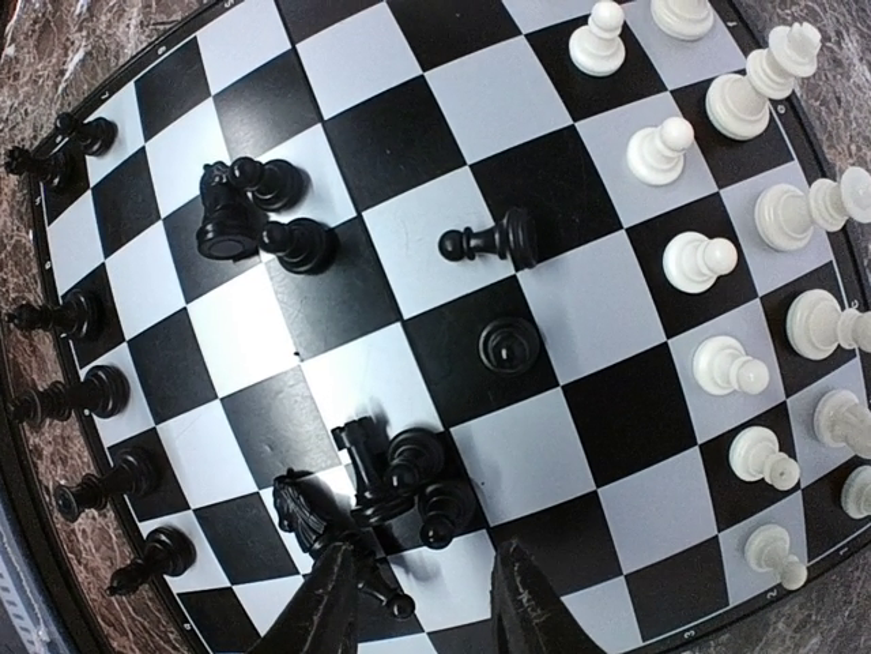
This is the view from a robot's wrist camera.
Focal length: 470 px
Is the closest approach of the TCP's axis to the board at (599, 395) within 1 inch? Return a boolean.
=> false
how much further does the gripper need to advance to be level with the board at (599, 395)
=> Around 35 millimetres to go.
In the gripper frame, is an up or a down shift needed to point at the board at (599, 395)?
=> It's up in the gripper's frame.
